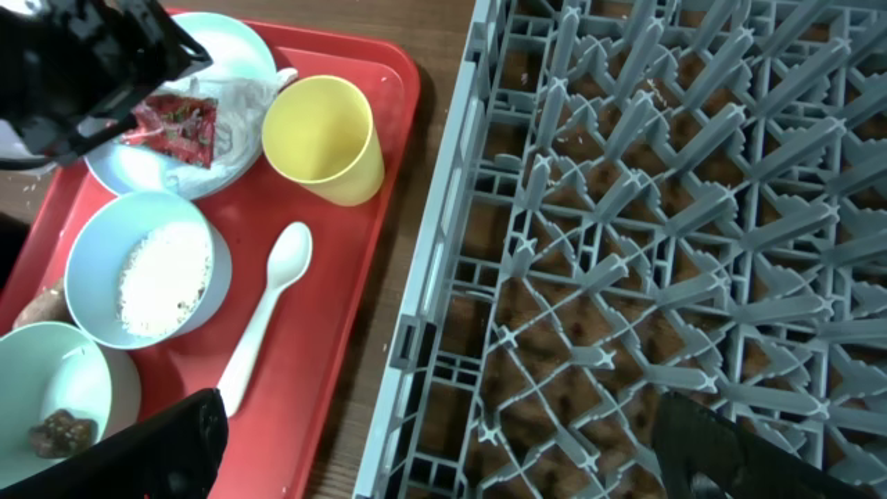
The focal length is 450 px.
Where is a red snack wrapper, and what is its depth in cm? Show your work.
Pixel: (173, 117)
Opposite edges: (166, 154), (172, 95)
Span in pixels = sqrt((172 - 166)^2 + (154 - 95)^2) = 59 px
Physical span: about 5.2 cm
Distance = focal length * physical span / span in pixels = 450 * 5.2 / 59 = 39.7 cm
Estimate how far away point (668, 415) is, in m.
0.090
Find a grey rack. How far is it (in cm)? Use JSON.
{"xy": [685, 189], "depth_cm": 34.0}
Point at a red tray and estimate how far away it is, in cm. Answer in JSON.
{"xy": [251, 209], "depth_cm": 37.5}
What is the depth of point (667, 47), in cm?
36.6
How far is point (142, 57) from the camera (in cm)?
27.7
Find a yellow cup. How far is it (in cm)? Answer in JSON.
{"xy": [319, 129], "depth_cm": 33.1}
